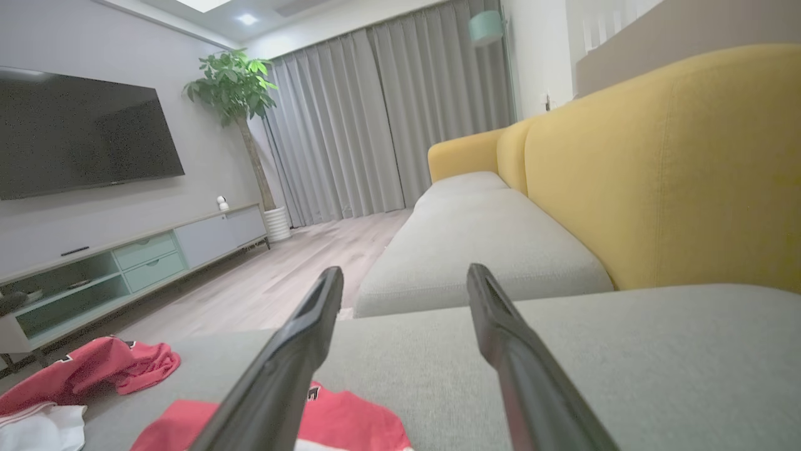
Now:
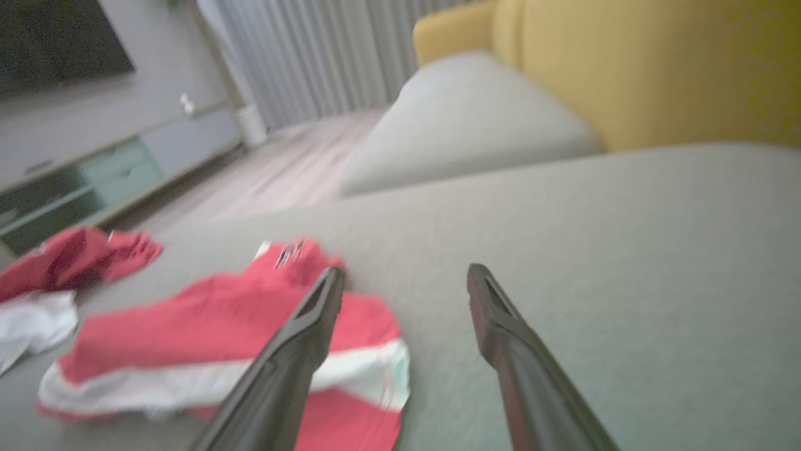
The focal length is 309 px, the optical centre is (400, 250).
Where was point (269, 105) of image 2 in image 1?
[296, 206]
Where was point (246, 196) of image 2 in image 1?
[263, 291]
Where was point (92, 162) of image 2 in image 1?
[125, 251]
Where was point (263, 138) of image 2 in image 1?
[287, 235]
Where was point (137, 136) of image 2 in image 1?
[172, 230]
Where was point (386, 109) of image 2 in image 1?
[402, 220]
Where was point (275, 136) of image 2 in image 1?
[298, 234]
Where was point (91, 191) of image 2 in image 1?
[117, 278]
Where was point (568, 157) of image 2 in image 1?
[577, 285]
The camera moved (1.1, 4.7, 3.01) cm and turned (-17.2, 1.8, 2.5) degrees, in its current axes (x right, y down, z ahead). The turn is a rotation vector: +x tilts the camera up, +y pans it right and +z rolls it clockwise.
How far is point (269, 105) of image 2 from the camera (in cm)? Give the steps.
Match in image 1: (296, 206)
Lens distortion: small
Without the rotation = (296, 206) rotated by (17.2, -1.8, -2.5) degrees = (271, 108)
Parallax in y = 108 − 105 = 3 px, too small to triangulate
Depth ≈ 374.2 cm
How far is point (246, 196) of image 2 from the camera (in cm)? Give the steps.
Match in image 1: (263, 291)
Lens distortion: small
Without the rotation = (263, 291) rotated by (17.2, -1.8, -2.5) degrees = (251, 204)
Parallax in y = 204 − 196 = 8 px, too small to triangulate
Depth ≈ 188.1 cm
